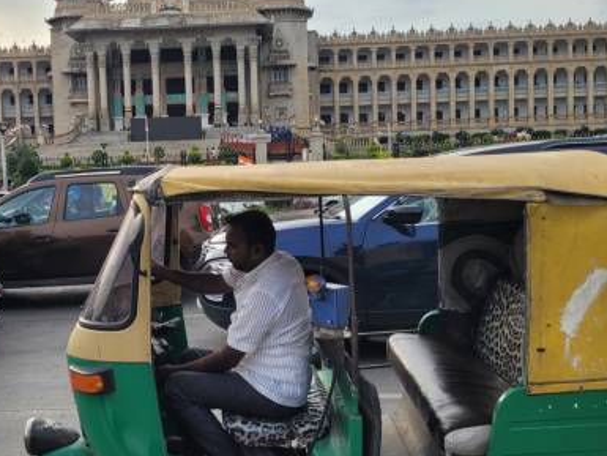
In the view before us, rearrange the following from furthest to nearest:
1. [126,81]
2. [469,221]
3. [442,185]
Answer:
[126,81]
[469,221]
[442,185]

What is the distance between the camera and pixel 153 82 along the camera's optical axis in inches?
2413

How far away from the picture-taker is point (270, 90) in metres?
67.1

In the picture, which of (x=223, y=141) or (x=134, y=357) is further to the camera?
(x=223, y=141)

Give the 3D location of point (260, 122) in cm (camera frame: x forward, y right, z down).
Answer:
(6044, -338, -832)

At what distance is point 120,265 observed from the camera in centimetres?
341

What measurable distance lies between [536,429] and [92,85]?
61257mm

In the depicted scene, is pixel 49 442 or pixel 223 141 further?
pixel 223 141

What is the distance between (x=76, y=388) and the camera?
3425mm

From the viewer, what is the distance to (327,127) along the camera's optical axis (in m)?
64.6

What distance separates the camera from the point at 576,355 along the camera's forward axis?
3.21m

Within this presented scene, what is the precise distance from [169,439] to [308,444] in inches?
27.2

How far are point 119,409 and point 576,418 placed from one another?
6.23 feet

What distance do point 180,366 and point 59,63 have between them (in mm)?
68868

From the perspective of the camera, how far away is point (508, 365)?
13.2ft

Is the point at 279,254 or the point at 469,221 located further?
the point at 469,221

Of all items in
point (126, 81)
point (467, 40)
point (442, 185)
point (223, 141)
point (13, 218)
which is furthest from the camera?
point (467, 40)

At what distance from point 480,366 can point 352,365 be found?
1.10 meters

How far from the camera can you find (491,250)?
4.37 meters

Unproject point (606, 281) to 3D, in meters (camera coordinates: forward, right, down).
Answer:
(3.22, 1.21, 0.21)

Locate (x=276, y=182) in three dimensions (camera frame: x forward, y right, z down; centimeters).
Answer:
(319, -11, -19)

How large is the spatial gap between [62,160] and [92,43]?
1596 centimetres

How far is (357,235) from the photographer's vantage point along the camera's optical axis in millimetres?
7397
